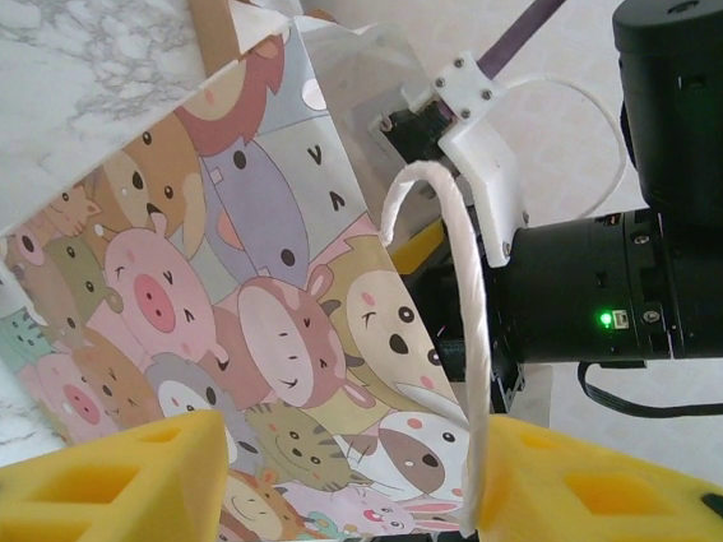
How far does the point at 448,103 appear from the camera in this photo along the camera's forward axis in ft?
0.585

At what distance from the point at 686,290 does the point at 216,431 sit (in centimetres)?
15.1

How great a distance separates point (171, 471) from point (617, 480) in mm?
62

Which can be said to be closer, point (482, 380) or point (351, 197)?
point (482, 380)

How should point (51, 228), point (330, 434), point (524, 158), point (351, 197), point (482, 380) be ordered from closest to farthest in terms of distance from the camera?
point (482, 380), point (351, 197), point (330, 434), point (51, 228), point (524, 158)

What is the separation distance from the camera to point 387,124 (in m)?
0.192

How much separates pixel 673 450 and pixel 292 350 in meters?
0.647

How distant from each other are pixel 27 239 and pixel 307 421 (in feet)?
0.494

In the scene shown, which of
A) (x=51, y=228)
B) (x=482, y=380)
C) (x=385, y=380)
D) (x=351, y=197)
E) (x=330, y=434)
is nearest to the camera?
(x=482, y=380)

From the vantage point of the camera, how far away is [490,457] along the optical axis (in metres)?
0.082

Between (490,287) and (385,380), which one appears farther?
(490,287)

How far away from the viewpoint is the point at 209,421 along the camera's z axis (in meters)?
0.083

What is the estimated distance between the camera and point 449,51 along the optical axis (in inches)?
26.61

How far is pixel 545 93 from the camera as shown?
623 millimetres

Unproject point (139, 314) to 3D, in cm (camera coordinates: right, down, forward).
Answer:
(-9.1, 1.8, 20.0)

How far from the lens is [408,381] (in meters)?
0.154

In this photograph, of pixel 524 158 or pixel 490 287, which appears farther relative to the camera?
pixel 524 158

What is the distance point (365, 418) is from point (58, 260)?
0.150 metres

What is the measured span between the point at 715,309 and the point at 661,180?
0.152 feet

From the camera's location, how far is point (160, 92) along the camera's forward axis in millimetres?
456

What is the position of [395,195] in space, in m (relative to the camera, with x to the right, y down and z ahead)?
(0.009, -0.019, 0.127)

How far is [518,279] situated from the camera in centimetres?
19.1

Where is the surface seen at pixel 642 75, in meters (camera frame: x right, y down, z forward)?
(0.073, -0.051, 0.133)
